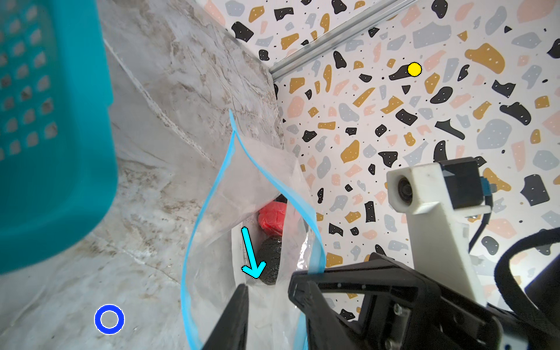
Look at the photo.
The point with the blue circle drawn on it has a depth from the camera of 16.0 centimeters.
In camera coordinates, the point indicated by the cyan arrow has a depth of 32.9 centimeters.
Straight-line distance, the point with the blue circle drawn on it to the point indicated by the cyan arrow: 20.2 centimeters.
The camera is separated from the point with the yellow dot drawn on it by 46.3 centimeters.
